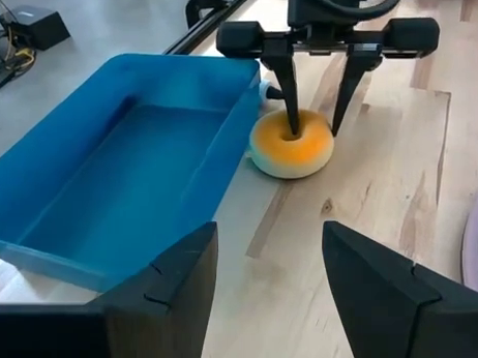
sideways move to the doughnut = right: 0.030 m
fingers to the doughnut forward along the tool axis = 0.191 m
